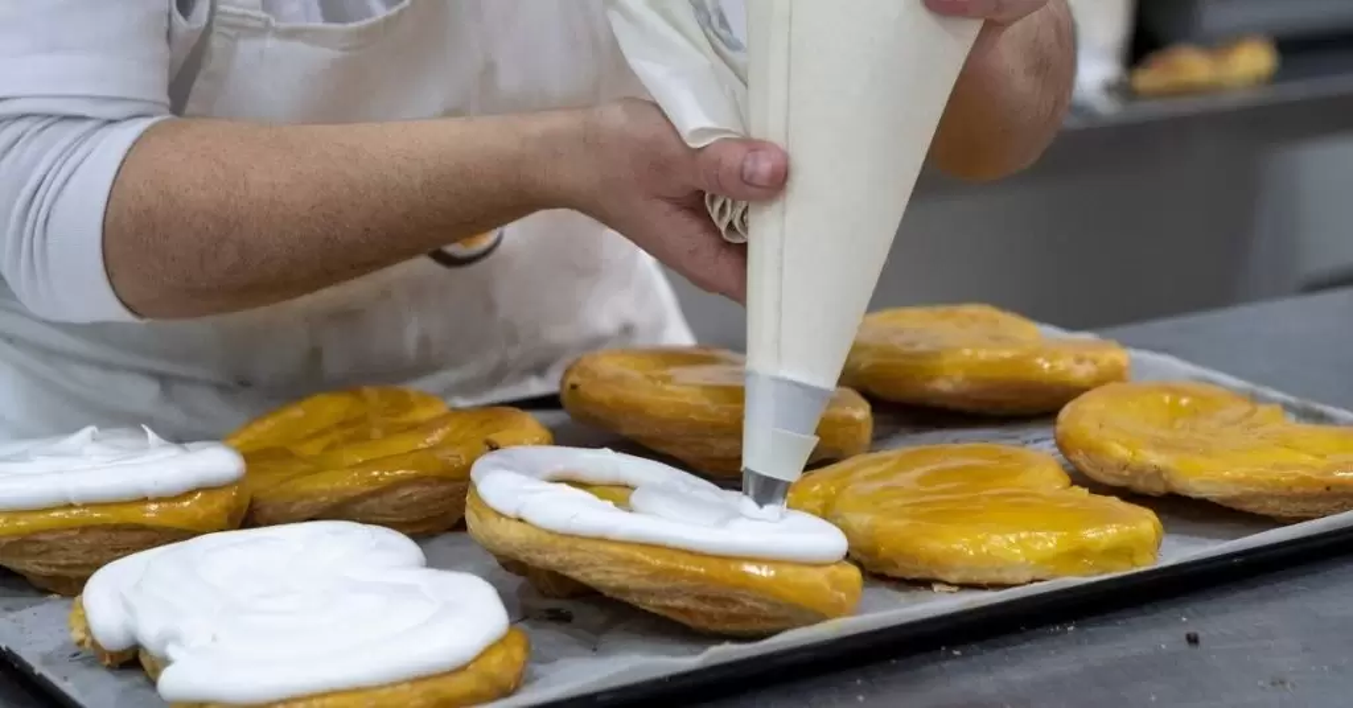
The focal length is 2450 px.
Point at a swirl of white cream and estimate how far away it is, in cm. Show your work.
Location: (649, 509)
Endpoints: (469, 472), (846, 547)
Size in pixels = sqrt((846 - 469)^2 + (547 - 472)^2) = 384 px
True size ≈ 16.5 cm
Depth = focal length * true size / size in pixels = 2450 * 16.5 / 384 = 105.3 cm
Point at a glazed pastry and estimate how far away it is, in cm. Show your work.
Location: (658, 542)
Endpoints: (471, 490), (858, 593)
Size in pixels = sqrt((858 - 471)^2 + (593 - 490)^2) = 400 px
True size ≈ 16.8 cm
Depth = focal length * true size / size in pixels = 2450 * 16.8 / 400 = 102.9 cm
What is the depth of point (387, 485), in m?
1.180
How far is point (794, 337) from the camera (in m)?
1.049
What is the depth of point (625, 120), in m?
1.146
